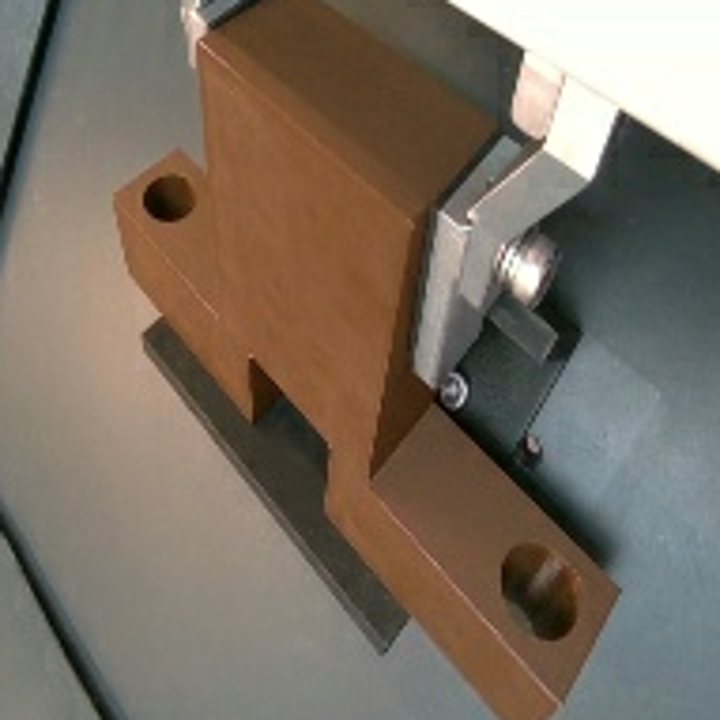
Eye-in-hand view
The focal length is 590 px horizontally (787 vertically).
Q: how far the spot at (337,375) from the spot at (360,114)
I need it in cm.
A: 4.7 cm
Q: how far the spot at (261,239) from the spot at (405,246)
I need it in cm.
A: 4.6 cm
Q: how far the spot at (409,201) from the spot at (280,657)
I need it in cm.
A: 17.3 cm
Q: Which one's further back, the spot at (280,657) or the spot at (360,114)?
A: The spot at (280,657)
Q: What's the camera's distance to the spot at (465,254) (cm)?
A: 10.8 cm
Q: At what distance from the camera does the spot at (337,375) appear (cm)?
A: 14.3 cm
